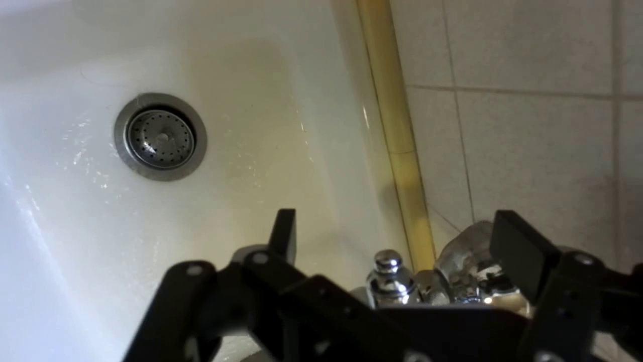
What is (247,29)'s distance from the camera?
0.435 m

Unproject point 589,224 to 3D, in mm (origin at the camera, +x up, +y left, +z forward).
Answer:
(-17, -105, 146)

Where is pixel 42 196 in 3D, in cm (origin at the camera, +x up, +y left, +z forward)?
(-1.7, 35.0, 45.8)

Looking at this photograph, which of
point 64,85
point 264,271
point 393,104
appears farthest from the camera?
point 64,85

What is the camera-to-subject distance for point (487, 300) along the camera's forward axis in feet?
0.659

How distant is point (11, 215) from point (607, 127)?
58.2 centimetres

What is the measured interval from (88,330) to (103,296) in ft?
0.180

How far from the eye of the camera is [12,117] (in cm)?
43.1

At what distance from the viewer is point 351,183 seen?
1.627 feet

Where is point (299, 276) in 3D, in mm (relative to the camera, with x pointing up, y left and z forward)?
(-26, 7, 102)

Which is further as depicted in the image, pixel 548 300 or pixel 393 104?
pixel 393 104

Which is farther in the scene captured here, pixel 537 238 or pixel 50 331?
pixel 50 331

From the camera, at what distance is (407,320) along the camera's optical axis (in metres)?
0.090

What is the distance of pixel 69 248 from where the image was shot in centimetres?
47.9

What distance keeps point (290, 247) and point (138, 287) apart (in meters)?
0.470

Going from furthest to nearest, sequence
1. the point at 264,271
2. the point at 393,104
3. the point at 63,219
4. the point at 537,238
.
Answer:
the point at 63,219
the point at 393,104
the point at 537,238
the point at 264,271

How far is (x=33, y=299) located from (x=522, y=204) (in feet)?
1.874

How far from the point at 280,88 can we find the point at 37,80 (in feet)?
0.909

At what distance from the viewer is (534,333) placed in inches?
2.97

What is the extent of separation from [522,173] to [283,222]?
4.77 inches

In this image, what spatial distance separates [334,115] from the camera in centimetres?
46.0

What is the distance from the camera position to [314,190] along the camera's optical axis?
50.5 centimetres
